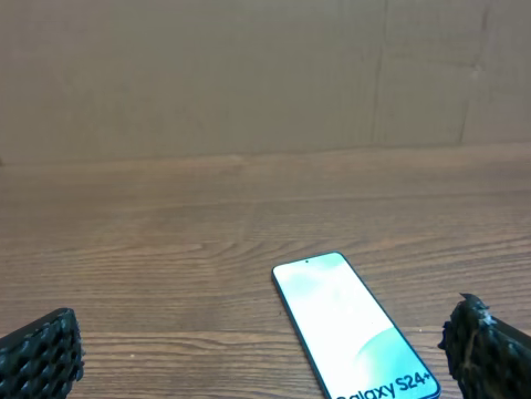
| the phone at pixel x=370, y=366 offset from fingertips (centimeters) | right by 8.3, down by 14.6 and forward by 10.6 |
